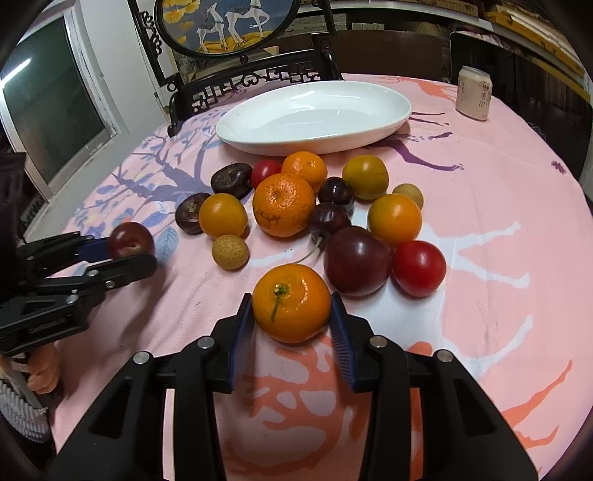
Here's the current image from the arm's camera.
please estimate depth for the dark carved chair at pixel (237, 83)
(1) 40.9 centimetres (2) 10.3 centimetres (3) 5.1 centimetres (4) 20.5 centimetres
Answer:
1
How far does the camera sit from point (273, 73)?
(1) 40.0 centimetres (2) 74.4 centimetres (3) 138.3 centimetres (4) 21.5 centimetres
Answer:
1
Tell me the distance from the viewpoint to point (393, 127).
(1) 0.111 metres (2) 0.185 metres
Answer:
2
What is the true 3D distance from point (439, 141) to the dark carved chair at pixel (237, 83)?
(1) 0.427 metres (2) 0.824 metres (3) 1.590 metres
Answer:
1
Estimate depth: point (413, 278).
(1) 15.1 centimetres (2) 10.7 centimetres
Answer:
2
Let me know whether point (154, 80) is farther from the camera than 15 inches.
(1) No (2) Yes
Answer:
2
